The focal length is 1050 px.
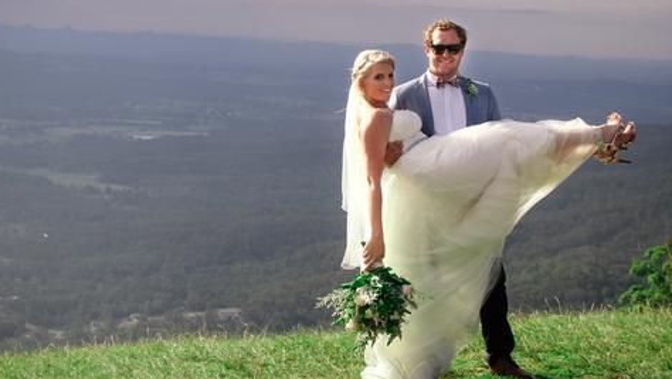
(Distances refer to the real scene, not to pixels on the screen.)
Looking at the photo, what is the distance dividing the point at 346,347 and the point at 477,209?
2705 mm

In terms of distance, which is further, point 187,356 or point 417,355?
point 187,356

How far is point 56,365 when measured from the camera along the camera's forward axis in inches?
433

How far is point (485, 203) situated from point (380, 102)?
1.13 meters

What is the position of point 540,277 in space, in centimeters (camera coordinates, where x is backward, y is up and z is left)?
(-7832, -651, -1517)

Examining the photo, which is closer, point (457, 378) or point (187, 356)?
point (457, 378)

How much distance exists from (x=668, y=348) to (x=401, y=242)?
2.84m

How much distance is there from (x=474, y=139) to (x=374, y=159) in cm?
81

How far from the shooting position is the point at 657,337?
9729 millimetres

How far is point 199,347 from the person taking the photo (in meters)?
10.8

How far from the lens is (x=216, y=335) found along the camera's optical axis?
12.6m

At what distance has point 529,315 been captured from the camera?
12634 millimetres

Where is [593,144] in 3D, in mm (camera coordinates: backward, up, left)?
(-8092, 347, -1967)

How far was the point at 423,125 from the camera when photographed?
336 inches

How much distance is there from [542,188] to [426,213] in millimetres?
963

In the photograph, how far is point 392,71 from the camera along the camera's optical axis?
8.08m

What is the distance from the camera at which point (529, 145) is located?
813 cm

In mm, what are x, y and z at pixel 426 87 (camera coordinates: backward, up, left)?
(-8491, 823, -725)

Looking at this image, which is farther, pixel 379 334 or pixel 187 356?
pixel 187 356

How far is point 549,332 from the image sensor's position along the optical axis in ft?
33.9

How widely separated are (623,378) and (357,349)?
2577mm
